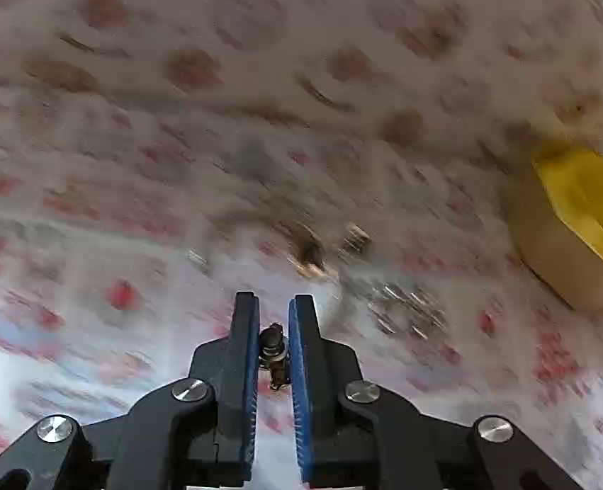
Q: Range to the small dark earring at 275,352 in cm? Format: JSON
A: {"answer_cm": 11.8}
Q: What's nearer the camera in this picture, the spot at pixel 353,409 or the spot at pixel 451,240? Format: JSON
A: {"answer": "spot at pixel 353,409"}
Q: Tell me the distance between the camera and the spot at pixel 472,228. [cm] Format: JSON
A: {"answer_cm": 25.3}
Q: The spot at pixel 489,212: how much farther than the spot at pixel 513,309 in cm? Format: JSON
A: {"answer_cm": 3.9}
